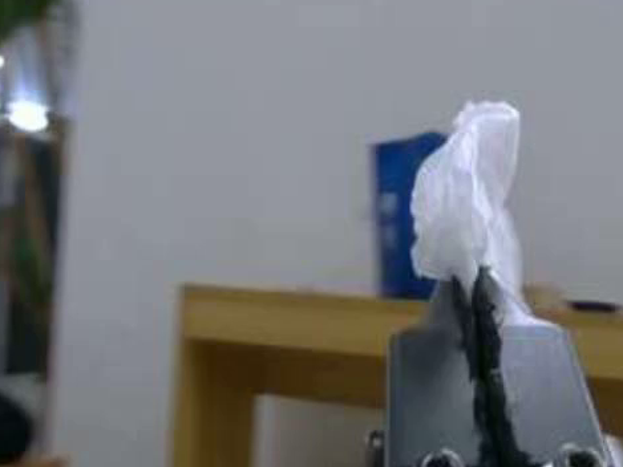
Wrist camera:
### Between the surface at [158, 264] and the surface at [316, 386], which is further from where the shot was taken?
the surface at [158, 264]

### Is the surface at [104, 413] or the surface at [343, 312] the nearer one?
the surface at [343, 312]

### So how far away from us is the surface at [213, 238] in this picture? No need to be exact.
219 cm

